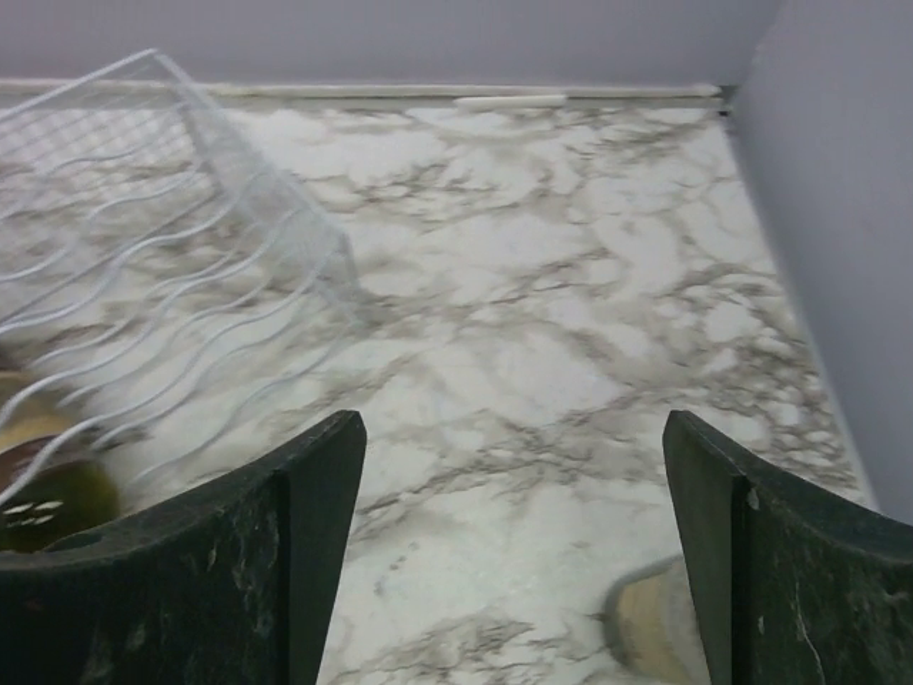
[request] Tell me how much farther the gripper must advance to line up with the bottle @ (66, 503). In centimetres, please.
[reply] 7.9
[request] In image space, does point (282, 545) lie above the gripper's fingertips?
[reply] no
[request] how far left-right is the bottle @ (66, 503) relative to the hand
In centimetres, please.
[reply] 27.1 to the left
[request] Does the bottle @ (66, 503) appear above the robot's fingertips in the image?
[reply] no
